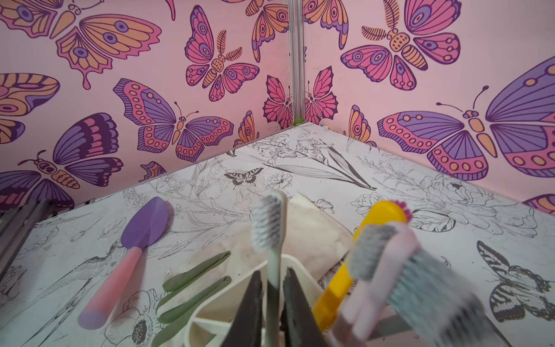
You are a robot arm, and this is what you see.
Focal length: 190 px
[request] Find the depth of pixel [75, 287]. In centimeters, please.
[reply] I'd estimate 26.6 cm.
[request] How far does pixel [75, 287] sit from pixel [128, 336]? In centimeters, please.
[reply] Approximately 12.5 cm.
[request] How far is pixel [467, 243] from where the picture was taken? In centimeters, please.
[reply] 25.4 cm.
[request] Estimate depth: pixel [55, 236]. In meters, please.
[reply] Pixel [55, 236] sits about 0.349 m away.
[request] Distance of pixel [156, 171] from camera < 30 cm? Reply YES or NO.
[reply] NO
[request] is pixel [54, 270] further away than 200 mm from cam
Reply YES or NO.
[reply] YES
